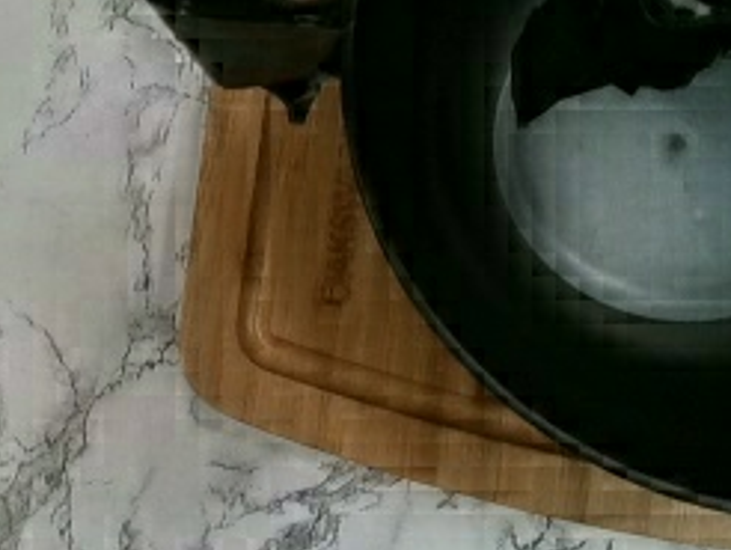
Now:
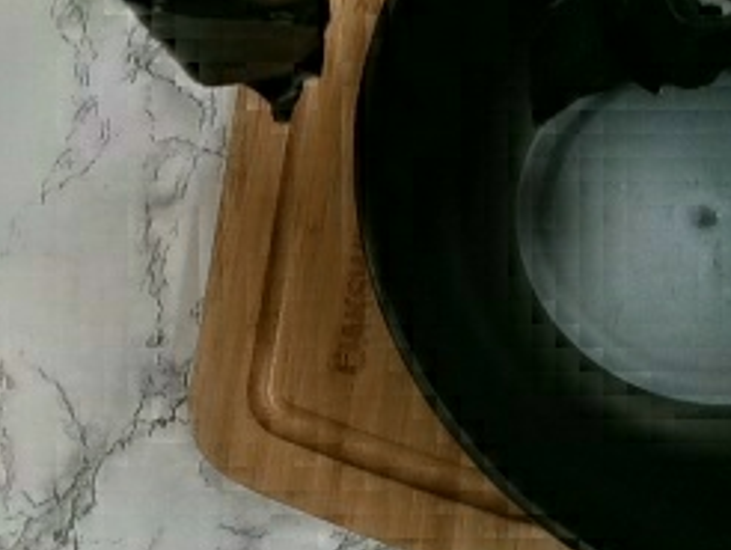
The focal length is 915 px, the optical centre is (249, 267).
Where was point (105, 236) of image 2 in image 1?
[88, 183]
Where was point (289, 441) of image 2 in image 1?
[276, 373]
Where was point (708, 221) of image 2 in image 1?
[679, 145]
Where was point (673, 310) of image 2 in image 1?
[646, 234]
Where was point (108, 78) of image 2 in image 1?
[86, 27]
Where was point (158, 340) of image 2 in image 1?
[145, 284]
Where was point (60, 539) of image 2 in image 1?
[53, 482]
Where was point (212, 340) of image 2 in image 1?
[199, 278]
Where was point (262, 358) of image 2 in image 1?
[250, 294]
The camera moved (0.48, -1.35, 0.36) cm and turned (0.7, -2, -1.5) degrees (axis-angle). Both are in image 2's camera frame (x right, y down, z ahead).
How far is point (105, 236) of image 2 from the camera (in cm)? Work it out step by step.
Same point in image 1: (88, 183)
Lens distortion: small
With the camera's turn undone = (88, 183) rotated by (-0.7, 2, 1.5) degrees = (123, 191)
Shift in y = 191 − 236 = -45 px
Pixels from centre = 191 − 267 = -76 px
Depth = (focal length × move down − pixels from centre × move ahead) ÷ shift = (915 × (-1.35) − (-76) × 0.36) ÷ (-45) = (-1235.25 − (-27.36)) ÷ (-45) = -1207.89 ÷ (-45) = 26.8 cm
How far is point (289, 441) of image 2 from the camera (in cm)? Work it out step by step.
Same point in image 1: (276, 373)
Lens distortion: small
With the camera's turn undone = (276, 373) rotated by (-0.7, 2, 1.5) degrees = (305, 386)
Shift in y = 386 − 441 = -55 px
Pixels from centre = 386 − 267 = 119 px
Depth = (focal length × move down − pixels from centre × move ahead) ÷ shift = (915 × (-1.35) − 119 × 0.36) ÷ (-55) = (-1235.25 − 42.84) ÷ (-55) = -1278.09 ÷ (-55) = 23.2 cm
